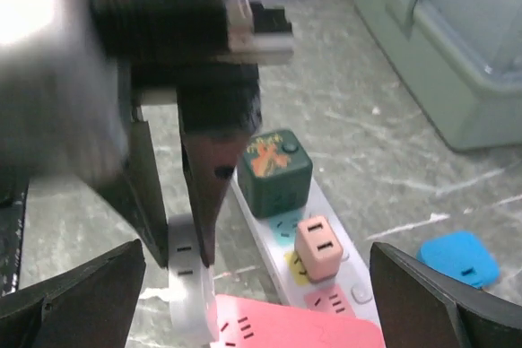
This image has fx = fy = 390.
[request] Compared with the spot now at the image centre, does the blue plug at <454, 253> slip out of the picture earlier or later when the camera turns left?
[reply] earlier
[request] If something struck the blue plug on its left as seen in the photo, would the blue plug move toward the middle or the edge of the frame?
[reply] the edge
[request] If a waterline drawn on the image rose steadily from its bottom edge, which of the dark green cube at <274, 169> or the blue plug would it reach last?
[reply] the dark green cube
